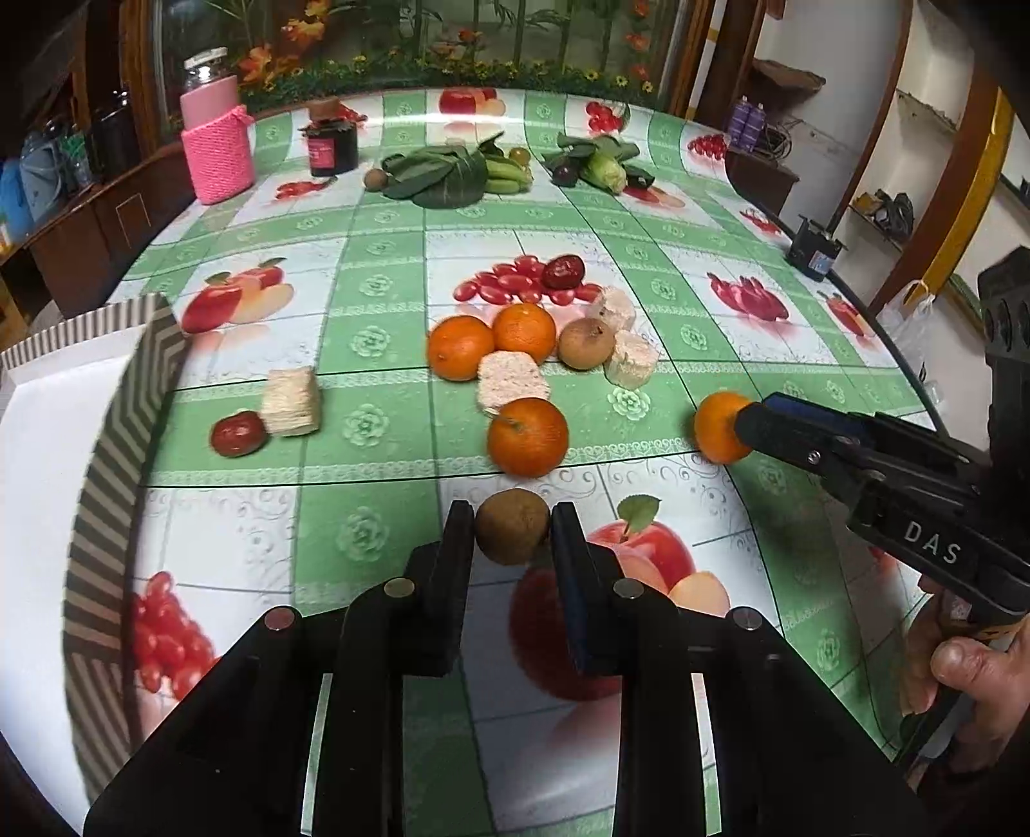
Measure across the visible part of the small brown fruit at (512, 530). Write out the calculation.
Real size ~ 2.5 cm
Edges: (512, 488), (512, 565)
Size in pixels = 565 - 488 = 77 px
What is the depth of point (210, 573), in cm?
11.5
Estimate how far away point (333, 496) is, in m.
0.145
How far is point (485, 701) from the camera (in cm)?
10.8
